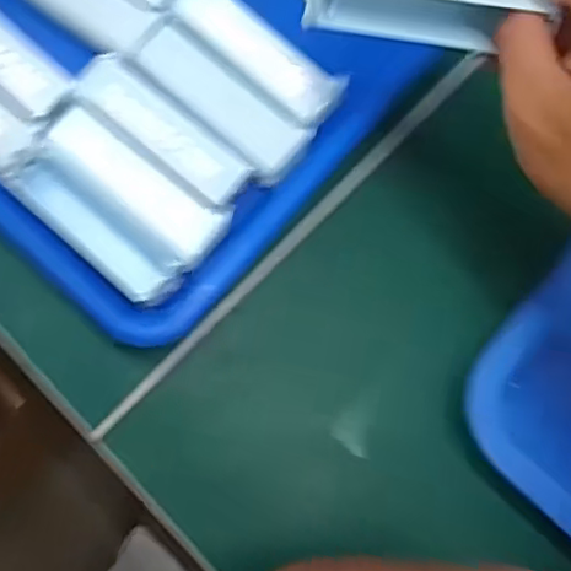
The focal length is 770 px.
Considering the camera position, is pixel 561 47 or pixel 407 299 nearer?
pixel 561 47

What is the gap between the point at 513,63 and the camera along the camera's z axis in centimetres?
29.3

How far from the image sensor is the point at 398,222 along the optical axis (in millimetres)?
415

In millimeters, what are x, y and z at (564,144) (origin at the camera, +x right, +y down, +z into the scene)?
(102, -52, 288)

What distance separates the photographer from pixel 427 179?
0.421 metres

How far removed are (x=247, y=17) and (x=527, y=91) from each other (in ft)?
0.574

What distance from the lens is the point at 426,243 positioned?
412mm

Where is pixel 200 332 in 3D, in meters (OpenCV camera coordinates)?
(-0.044, 0.023, 0.396)

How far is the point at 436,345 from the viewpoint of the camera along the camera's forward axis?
40.0 centimetres

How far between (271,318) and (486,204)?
128 millimetres

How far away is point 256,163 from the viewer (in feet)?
1.282

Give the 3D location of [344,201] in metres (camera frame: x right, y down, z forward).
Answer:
(0.032, -0.046, 0.418)

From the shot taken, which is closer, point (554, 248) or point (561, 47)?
point (561, 47)

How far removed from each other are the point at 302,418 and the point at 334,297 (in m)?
0.062

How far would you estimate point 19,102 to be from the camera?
38.0 centimetres

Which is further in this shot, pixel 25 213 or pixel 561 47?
pixel 25 213

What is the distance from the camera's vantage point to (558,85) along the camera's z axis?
0.928ft

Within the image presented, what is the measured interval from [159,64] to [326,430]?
0.680 ft

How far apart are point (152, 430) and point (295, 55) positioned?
0.207 meters

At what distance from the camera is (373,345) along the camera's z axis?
1.318ft

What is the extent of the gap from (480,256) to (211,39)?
18.1cm
